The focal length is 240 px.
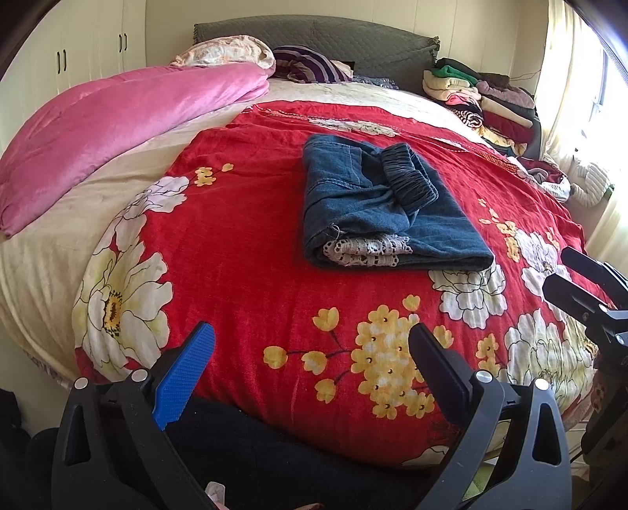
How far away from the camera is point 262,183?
0.28 m

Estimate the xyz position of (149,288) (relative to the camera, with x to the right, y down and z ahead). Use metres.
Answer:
(-0.135, 0.024, 0.167)

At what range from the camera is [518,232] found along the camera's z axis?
265 millimetres

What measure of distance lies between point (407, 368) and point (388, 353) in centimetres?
2.0

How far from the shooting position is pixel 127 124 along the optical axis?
0.37m

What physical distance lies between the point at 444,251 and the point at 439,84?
190.1cm

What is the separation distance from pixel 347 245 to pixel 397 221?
4.7 centimetres

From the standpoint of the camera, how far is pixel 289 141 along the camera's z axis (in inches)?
13.74

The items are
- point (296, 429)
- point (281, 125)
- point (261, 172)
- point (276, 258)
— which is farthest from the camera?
point (281, 125)

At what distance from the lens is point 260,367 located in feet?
0.50

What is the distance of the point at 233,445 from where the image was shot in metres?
0.11

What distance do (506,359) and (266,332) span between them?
0.21 metres

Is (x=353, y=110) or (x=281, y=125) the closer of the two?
(x=281, y=125)

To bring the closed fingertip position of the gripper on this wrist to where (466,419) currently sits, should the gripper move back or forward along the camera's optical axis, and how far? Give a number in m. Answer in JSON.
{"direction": "back", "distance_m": 0.079}

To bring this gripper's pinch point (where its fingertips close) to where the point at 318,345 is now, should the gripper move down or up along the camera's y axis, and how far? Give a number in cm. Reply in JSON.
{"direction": "down", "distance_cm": 2.6}

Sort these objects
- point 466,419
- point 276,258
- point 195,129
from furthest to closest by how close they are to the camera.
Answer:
1. point 195,129
2. point 276,258
3. point 466,419

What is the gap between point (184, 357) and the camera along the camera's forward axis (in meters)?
0.08

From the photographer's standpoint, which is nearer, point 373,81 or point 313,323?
point 313,323

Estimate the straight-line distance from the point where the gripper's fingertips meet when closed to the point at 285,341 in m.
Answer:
0.04

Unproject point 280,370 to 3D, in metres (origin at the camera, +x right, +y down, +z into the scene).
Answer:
(-0.022, 0.076, 0.152)

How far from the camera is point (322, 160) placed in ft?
0.73

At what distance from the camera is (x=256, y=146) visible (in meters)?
0.34

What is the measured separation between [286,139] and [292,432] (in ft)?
1.24

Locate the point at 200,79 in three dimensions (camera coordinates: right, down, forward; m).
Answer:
(-0.331, -0.531, 0.512)

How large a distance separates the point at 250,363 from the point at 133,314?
10.7cm

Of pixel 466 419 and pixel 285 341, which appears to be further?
pixel 285 341

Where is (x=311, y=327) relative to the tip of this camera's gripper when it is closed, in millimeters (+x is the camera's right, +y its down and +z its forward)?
(0, 15, 39)
